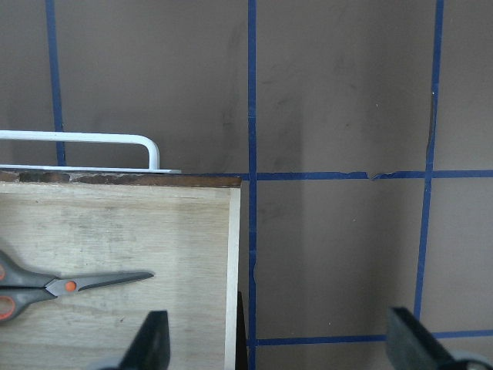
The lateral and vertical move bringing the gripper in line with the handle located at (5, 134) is 0.227 m to the left and 0.089 m up.
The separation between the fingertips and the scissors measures 0.299 m.
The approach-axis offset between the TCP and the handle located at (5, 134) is 0.163 m.
